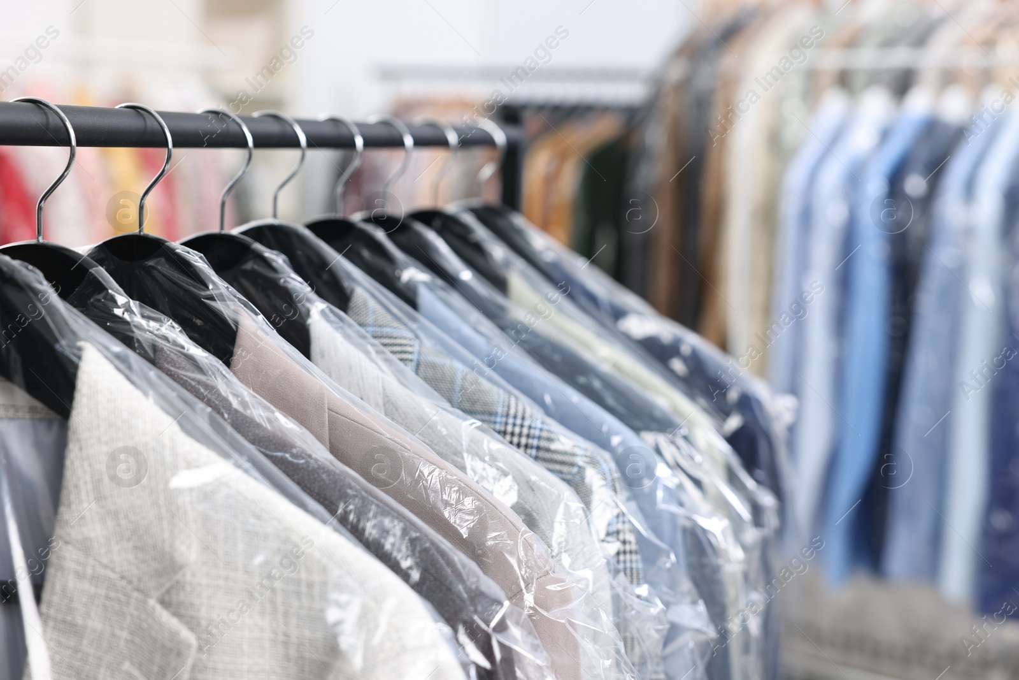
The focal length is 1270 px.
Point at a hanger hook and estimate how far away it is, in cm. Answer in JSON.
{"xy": [66, 168], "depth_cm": 94.1}
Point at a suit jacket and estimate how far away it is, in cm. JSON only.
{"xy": [474, 457], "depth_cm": 96.1}
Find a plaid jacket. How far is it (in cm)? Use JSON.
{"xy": [514, 427], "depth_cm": 102.4}
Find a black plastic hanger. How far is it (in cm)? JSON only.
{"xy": [168, 273], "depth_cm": 96.3}
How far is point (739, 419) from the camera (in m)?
1.31
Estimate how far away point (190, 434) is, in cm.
83.6
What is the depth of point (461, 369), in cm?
104.5
